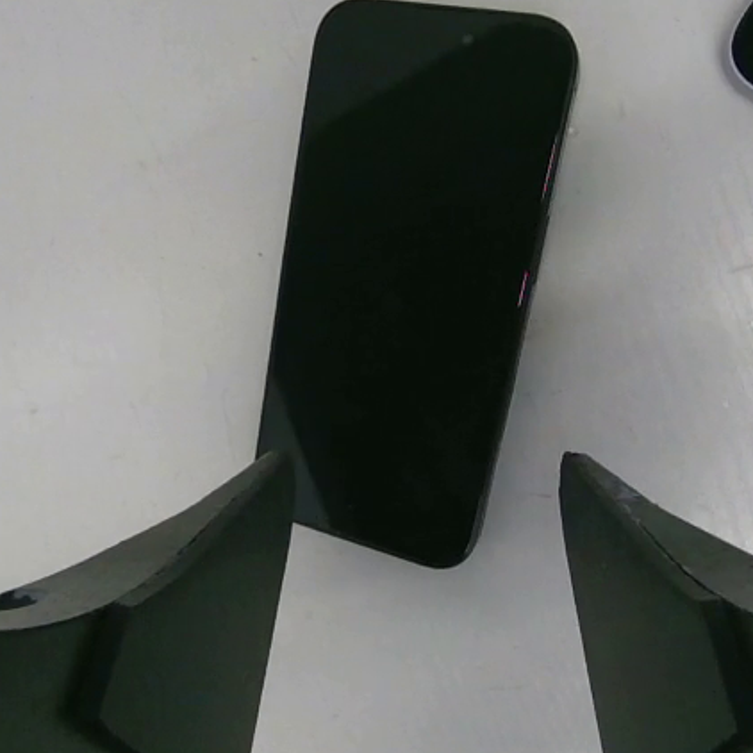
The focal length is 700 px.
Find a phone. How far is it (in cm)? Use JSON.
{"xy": [436, 113], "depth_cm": 18.0}
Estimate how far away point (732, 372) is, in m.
0.17
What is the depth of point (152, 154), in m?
0.21
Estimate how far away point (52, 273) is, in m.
0.23
